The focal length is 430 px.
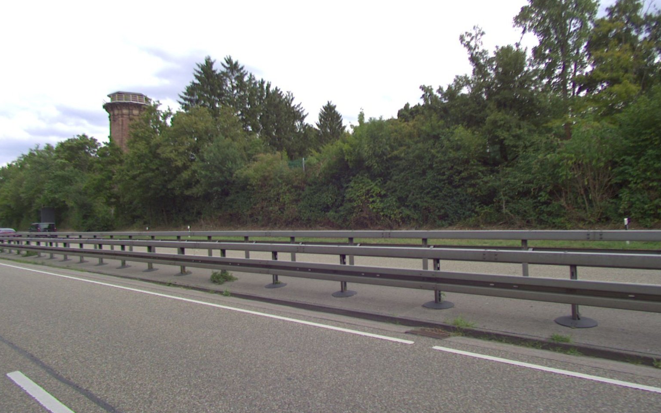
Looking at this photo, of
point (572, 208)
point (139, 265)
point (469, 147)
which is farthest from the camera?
point (469, 147)

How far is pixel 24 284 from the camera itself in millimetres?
11360

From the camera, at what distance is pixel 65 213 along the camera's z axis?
7473 centimetres

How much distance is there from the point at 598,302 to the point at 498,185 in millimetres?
18996

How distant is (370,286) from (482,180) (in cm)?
1687

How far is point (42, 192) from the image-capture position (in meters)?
79.1

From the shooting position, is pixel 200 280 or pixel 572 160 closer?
pixel 200 280

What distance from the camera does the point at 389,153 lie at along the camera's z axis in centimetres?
2875

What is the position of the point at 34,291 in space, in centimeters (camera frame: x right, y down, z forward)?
(-708, 197, 1015)

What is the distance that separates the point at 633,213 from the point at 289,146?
148 ft

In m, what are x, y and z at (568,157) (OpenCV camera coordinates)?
(11.52, -2.31, 21.17)

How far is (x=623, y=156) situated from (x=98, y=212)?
6777 centimetres

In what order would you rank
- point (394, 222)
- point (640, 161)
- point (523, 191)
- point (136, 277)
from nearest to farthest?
1. point (136, 277)
2. point (640, 161)
3. point (523, 191)
4. point (394, 222)

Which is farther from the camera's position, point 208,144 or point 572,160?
point 208,144

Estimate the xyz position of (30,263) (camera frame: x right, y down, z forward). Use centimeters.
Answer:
(-1359, 249, 1929)

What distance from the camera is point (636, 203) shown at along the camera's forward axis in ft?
63.5

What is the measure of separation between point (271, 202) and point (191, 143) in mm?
12021

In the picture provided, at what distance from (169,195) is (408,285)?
41.7 metres

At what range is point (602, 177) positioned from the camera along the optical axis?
809 inches

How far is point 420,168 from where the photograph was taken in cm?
2641

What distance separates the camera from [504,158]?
27493 mm

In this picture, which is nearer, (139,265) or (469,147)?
(139,265)

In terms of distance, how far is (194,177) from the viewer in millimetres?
45063
